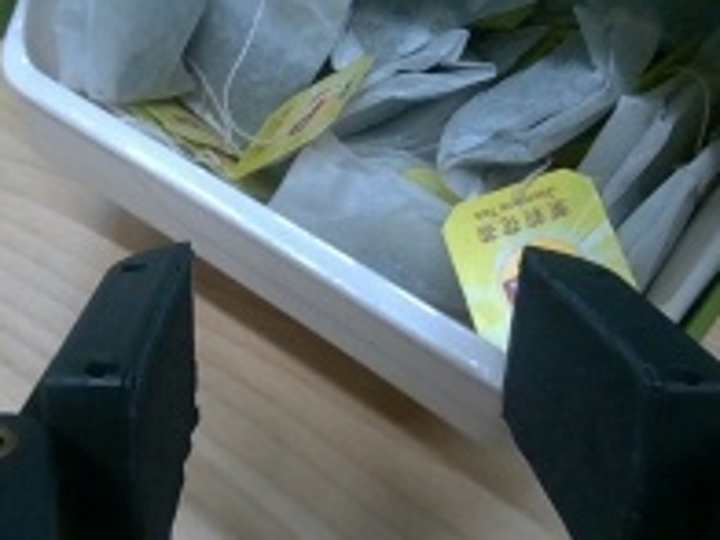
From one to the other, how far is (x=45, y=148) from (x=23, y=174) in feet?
0.21

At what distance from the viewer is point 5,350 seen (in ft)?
0.60

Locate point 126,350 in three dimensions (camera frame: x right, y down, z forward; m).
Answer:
(-0.022, 0.008, 0.075)

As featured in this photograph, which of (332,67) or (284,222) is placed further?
(332,67)

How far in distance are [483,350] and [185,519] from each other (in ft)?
0.28

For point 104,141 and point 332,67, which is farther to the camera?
point 332,67

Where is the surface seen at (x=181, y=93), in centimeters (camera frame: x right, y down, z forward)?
(-4.1, -4.0, 17.8)

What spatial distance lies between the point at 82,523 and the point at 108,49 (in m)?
0.11

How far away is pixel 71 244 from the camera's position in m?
0.20

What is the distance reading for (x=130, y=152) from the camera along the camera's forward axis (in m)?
0.14

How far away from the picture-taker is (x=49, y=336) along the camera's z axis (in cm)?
18.6

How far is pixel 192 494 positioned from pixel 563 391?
10.3cm

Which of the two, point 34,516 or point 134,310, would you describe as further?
point 134,310

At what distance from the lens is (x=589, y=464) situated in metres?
0.08

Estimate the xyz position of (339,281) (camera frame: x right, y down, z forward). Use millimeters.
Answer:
(-4, 2, 130)

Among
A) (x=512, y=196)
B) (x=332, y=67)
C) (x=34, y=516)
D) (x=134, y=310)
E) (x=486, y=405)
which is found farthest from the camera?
(x=332, y=67)

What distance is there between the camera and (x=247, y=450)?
17.5 cm

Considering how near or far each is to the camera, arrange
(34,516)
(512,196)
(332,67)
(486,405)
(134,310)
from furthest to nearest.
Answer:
(332,67) → (512,196) → (486,405) → (134,310) → (34,516)

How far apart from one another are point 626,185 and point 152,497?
0.11 metres

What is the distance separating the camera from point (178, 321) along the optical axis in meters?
0.09

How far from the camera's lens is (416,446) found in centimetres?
18.2

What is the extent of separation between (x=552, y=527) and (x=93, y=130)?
0.12 meters

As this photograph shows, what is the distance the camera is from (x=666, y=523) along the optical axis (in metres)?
0.08
